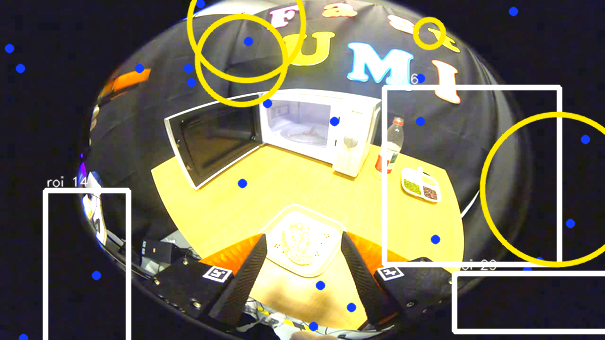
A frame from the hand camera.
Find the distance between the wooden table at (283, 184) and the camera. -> About 41.5 cm.
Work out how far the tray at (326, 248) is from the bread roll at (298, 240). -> About 6.5 cm.
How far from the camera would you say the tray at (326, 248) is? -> About 25.9 cm.
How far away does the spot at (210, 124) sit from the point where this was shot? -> About 33.8 cm.
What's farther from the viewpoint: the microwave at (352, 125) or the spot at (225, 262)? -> The microwave at (352, 125).
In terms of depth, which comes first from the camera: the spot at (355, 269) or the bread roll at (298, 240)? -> The spot at (355, 269).
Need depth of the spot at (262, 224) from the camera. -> About 30.4 cm.
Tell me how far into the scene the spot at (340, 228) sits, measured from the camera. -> About 29.1 cm.
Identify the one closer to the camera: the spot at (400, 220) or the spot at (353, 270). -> The spot at (353, 270).
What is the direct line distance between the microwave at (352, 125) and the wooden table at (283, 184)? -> About 25.6 cm.
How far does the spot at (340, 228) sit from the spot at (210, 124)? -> About 43.7 cm.
